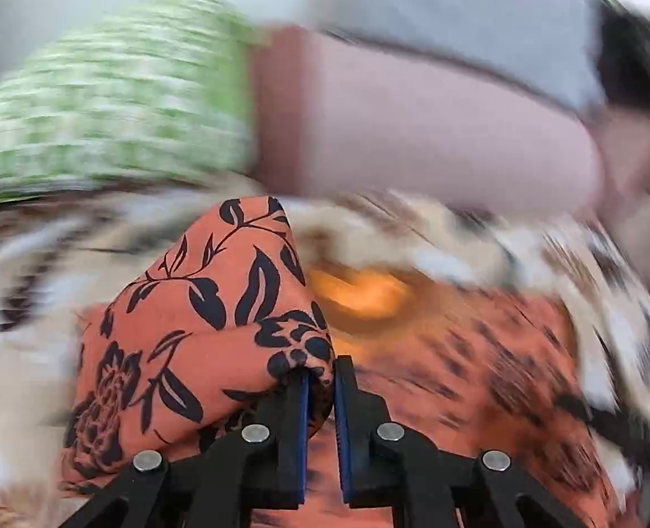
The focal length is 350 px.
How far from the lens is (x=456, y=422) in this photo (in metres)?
0.252

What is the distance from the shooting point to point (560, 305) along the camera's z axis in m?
0.373

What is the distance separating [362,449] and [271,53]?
519 mm

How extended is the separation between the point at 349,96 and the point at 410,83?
9.6 cm

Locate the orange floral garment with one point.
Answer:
(205,330)

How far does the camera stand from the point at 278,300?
122mm

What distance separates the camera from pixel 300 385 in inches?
3.73

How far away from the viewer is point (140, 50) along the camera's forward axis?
0.992ft

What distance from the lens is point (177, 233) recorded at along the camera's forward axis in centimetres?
34.5

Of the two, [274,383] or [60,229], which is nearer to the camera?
[274,383]

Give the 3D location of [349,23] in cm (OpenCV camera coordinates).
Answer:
(4.4, -41.1, 48.1)

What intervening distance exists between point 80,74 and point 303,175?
1.087 ft

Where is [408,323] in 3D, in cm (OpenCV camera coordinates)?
(8.0, 5.7, 31.8)

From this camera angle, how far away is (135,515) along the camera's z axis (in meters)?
0.046

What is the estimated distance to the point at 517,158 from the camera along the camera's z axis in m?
0.474

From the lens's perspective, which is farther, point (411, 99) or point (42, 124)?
point (411, 99)

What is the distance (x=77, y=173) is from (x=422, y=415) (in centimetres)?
42.4

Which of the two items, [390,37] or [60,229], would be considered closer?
[60,229]
